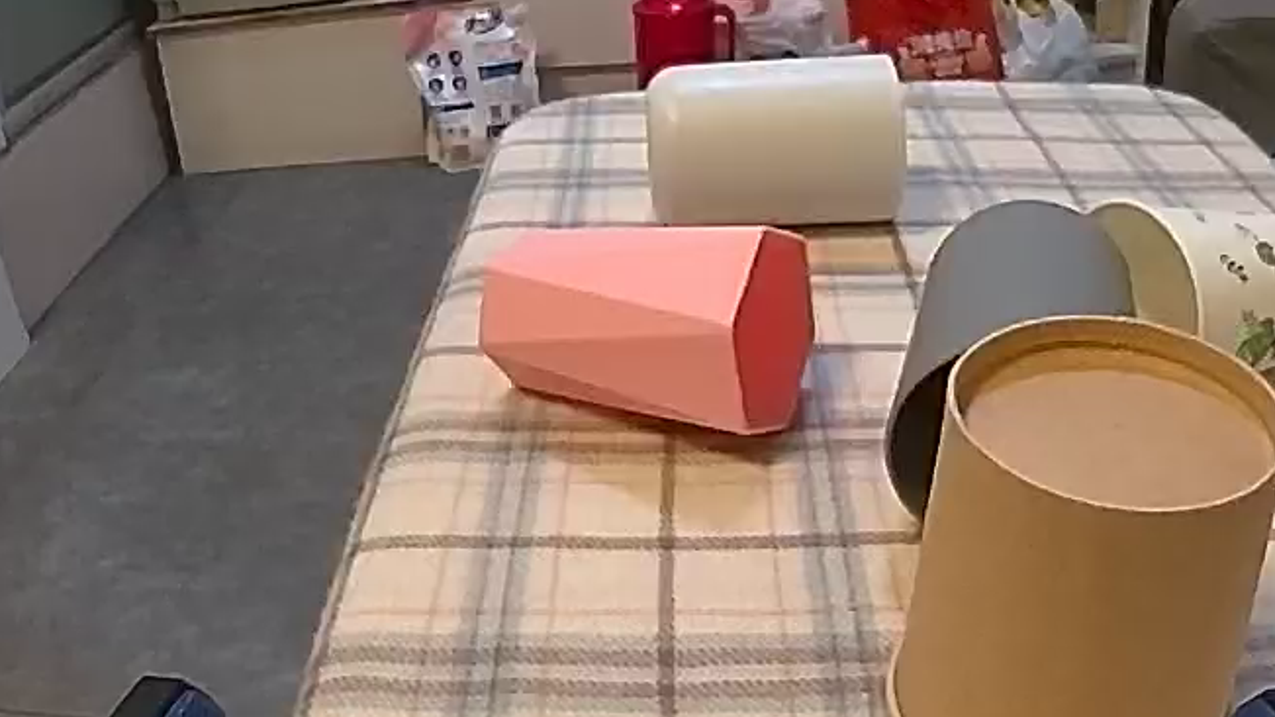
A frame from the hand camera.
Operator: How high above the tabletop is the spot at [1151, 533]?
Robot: 8.0 cm
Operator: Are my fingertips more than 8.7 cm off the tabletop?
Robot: yes
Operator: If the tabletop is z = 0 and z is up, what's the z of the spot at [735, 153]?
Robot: 4.3 cm
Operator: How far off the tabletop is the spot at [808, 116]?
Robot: 5.6 cm
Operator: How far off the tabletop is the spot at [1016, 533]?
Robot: 7.3 cm
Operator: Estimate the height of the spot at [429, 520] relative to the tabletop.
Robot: 0.0 cm
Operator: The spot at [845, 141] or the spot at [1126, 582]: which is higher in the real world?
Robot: the spot at [1126, 582]
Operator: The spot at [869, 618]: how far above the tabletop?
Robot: 0.0 cm
